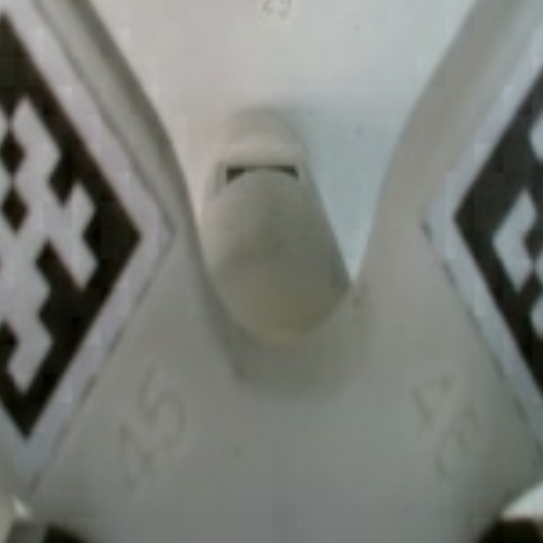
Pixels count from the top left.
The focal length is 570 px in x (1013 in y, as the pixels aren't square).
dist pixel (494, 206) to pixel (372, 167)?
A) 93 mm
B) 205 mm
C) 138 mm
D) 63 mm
C
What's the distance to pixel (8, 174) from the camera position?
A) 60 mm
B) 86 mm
A
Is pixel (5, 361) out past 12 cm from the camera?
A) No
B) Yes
A
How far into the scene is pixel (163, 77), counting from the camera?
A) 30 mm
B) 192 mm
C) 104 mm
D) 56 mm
B
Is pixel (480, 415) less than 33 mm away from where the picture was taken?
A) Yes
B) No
B
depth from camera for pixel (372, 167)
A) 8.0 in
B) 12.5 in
A
